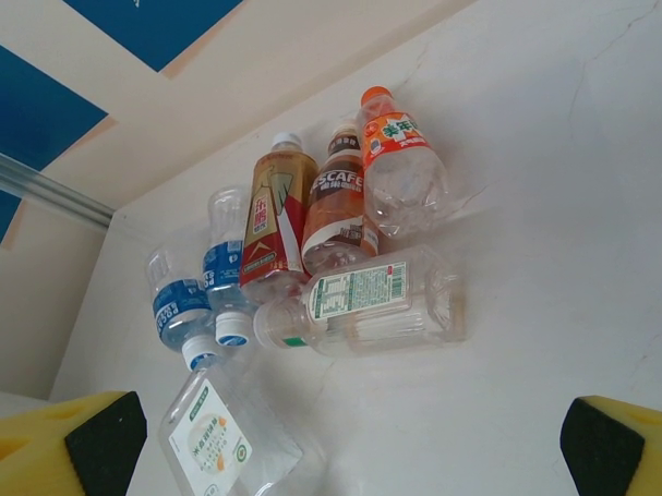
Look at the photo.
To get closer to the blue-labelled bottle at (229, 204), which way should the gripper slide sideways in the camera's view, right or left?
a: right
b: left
b
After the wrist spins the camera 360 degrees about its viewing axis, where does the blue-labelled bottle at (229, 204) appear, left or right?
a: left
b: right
a
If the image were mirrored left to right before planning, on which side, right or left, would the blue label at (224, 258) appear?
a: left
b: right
b
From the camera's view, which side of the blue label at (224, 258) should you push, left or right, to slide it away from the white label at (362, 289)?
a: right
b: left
a
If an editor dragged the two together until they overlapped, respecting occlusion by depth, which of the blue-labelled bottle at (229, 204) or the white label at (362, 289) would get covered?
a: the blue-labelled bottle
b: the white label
a
